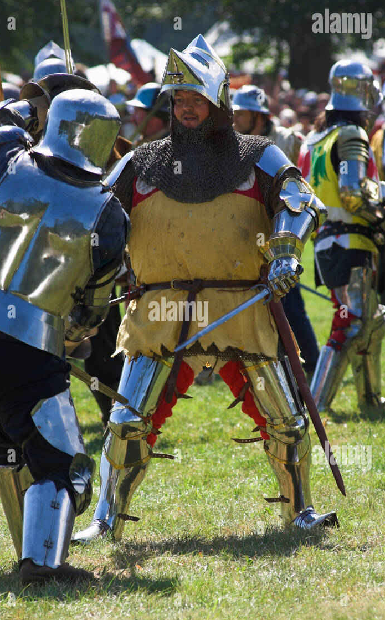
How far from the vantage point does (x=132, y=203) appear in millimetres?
8272

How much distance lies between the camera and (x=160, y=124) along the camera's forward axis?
14.7 meters

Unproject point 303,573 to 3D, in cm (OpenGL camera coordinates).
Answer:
(43, -101, -708)

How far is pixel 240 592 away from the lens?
676 centimetres

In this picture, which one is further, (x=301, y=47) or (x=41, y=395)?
(x=301, y=47)

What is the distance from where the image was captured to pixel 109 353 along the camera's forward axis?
38.7 ft

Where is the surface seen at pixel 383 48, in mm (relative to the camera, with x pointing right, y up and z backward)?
(4986, 6840, -48617)

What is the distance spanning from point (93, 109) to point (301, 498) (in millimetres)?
2401

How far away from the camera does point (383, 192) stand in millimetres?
12743

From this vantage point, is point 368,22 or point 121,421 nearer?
point 121,421

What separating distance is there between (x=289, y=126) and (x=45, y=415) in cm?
2488

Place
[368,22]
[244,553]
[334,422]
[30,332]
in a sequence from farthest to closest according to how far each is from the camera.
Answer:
[368,22] > [334,422] > [244,553] > [30,332]

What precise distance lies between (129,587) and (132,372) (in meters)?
1.40

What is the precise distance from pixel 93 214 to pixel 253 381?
1.68 metres

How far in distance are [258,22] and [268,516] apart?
40.7 meters

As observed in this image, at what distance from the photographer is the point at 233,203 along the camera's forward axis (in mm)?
7963

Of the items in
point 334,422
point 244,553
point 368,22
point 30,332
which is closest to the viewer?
point 30,332

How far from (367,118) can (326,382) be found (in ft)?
6.19

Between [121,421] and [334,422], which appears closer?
[121,421]

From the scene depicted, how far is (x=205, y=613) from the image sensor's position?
20.9ft

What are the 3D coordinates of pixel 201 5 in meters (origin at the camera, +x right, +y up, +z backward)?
(0.26, 8.52, -51.92)

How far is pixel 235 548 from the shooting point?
7854 mm

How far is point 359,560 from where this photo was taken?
7.34 m
